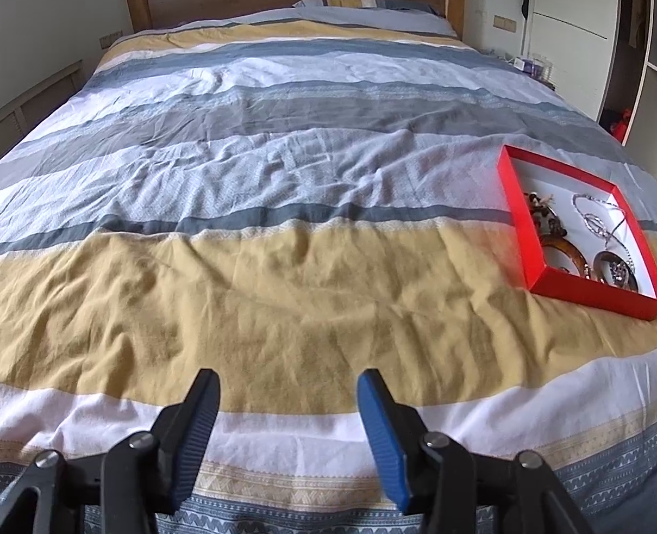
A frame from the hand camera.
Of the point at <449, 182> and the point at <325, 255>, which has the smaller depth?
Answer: The point at <325, 255> is closer.
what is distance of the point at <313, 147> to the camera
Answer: 41.1 cm, roughly.
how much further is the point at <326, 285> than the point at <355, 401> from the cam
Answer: My estimate is 6.0 cm.
